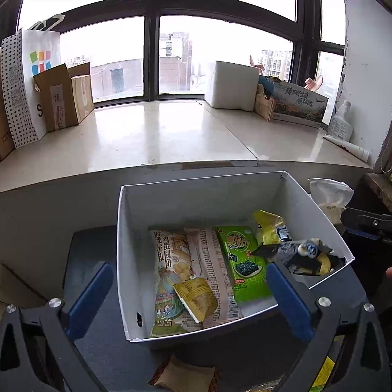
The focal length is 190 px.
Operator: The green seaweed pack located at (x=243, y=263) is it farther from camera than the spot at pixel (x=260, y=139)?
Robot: no
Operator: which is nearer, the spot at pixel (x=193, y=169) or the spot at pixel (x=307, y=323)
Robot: spot at pixel (x=307, y=323)
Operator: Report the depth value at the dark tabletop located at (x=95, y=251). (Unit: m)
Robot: 0.297
